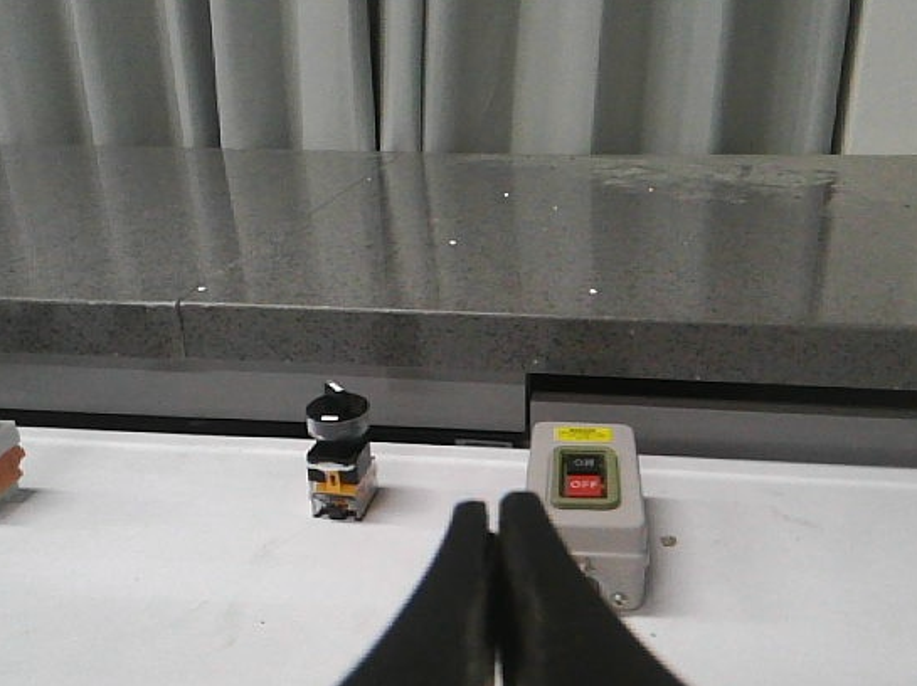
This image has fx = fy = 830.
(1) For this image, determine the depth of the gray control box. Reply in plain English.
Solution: The range from the camera to the gray control box is 41 centimetres.
